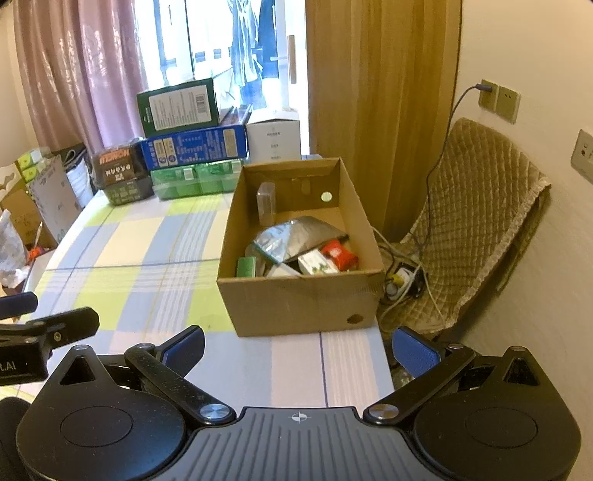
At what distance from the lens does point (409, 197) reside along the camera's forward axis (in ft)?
3.374

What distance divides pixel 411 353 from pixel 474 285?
2.312 feet

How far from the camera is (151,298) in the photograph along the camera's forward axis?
48.0 centimetres

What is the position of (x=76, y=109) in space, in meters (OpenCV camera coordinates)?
(-1.336, -0.833, 1.244)

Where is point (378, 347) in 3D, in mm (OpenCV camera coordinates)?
(119, 153, 386)

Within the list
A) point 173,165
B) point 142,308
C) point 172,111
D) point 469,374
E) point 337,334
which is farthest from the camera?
point 173,165

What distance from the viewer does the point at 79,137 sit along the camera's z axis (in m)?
1.389

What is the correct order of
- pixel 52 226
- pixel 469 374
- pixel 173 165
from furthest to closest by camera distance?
pixel 52 226 → pixel 173 165 → pixel 469 374

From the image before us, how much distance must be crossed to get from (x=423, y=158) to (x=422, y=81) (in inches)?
11.19

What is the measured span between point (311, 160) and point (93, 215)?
0.660m

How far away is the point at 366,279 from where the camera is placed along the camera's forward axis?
34.1 centimetres

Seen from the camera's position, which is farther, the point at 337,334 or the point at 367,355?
the point at 337,334

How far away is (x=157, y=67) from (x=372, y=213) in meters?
1.504

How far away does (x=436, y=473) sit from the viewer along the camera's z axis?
0.034 metres

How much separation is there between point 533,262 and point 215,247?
29.64 inches

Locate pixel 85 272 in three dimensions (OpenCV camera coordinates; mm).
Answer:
(-490, 65, 536)

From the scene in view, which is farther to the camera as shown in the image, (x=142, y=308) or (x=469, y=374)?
(x=142, y=308)

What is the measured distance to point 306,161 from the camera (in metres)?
0.576

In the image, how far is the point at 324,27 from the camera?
2.067 feet

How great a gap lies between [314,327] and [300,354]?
4.4cm

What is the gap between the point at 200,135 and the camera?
63.0 cm

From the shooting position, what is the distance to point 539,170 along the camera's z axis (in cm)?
45.2
